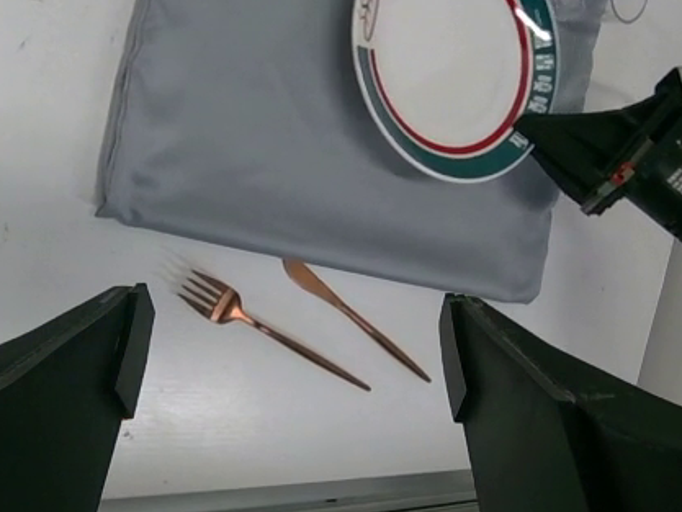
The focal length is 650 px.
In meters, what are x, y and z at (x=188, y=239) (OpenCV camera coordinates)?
(-0.102, -0.011, 0.427)

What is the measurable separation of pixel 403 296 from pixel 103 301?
444mm

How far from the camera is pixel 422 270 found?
562 millimetres

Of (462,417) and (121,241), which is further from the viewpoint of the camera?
(121,241)

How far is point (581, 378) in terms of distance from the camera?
0.313 feet

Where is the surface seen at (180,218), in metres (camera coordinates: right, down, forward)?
(-0.103, -0.024, 0.408)

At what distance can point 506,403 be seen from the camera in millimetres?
109

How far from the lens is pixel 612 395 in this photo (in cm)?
8.9

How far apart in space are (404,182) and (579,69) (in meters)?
0.25

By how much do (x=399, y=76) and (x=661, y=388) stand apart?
65.4cm

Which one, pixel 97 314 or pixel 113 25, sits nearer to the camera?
pixel 97 314

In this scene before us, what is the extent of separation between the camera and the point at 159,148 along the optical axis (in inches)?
15.35

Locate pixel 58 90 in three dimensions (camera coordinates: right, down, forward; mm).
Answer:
(-162, -95, 357)

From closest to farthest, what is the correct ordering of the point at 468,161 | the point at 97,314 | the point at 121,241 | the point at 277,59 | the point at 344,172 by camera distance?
1. the point at 97,314
2. the point at 121,241
3. the point at 277,59
4. the point at 344,172
5. the point at 468,161

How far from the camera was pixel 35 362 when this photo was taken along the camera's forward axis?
0.10 metres

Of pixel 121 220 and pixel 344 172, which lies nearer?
pixel 121 220

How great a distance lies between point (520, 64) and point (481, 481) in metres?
0.50

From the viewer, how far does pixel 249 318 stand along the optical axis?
467mm

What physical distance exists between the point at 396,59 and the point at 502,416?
419 mm

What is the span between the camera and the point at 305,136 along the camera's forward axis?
0.46 metres

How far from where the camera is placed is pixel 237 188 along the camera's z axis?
0.43m

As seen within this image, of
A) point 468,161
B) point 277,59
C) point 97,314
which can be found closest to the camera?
point 97,314

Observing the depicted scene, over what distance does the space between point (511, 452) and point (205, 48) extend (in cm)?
35.6
